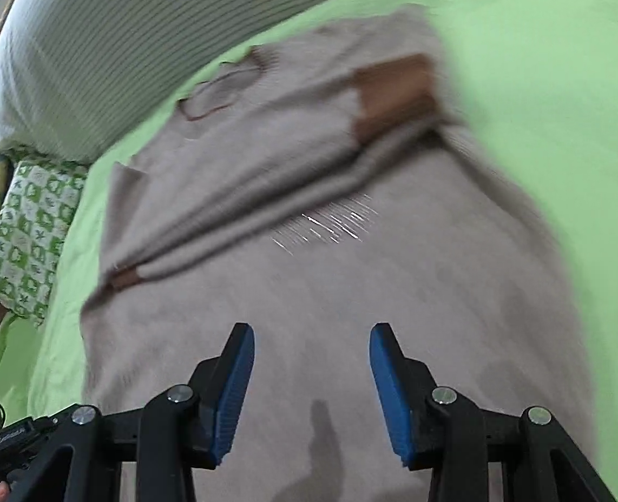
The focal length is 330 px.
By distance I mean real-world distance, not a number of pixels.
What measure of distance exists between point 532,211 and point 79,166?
0.662 metres

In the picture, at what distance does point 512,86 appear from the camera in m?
0.184

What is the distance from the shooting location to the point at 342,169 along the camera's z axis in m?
0.229

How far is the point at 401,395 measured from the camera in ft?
0.256

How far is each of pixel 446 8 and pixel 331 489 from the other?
0.383 metres

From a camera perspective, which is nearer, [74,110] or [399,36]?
[399,36]

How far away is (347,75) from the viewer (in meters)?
0.240

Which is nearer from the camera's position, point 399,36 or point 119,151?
point 399,36

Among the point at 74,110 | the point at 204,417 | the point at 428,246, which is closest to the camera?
the point at 204,417

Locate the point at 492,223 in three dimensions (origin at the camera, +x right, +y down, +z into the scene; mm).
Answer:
(101, -15, 164)

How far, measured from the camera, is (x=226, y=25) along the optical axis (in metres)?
0.335

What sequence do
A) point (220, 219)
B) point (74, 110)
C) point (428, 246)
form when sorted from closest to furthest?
point (428, 246) → point (220, 219) → point (74, 110)

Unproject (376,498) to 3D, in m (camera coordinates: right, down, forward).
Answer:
(0.034, 0.125, 0.132)

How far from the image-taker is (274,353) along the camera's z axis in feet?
0.667

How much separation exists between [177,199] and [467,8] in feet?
1.086

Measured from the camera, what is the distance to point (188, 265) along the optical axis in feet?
0.921

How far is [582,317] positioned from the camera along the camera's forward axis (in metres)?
0.114

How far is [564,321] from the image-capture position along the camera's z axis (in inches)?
4.71

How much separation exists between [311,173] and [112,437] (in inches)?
7.97

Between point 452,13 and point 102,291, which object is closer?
point 452,13

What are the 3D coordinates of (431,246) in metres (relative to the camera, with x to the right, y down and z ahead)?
(0.070, -0.002, 0.183)

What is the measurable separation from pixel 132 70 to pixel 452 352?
48.7cm

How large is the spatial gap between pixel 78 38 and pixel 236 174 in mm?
344
